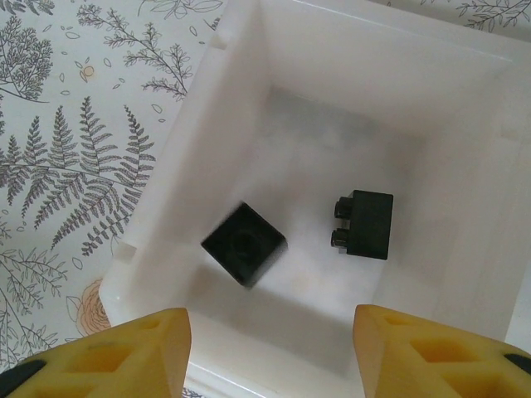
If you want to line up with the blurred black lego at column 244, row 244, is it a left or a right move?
Left

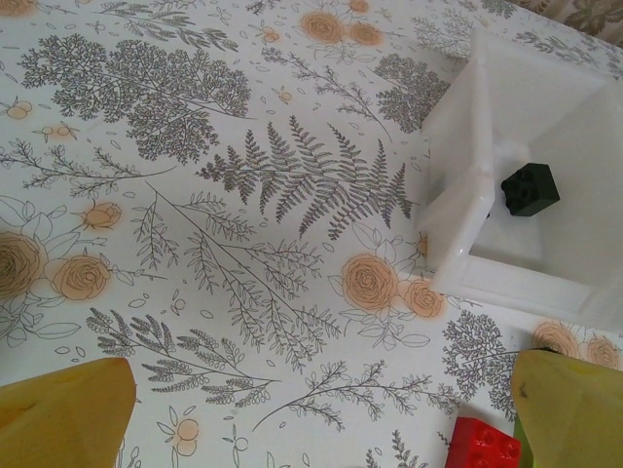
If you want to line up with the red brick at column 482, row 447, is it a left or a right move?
Right

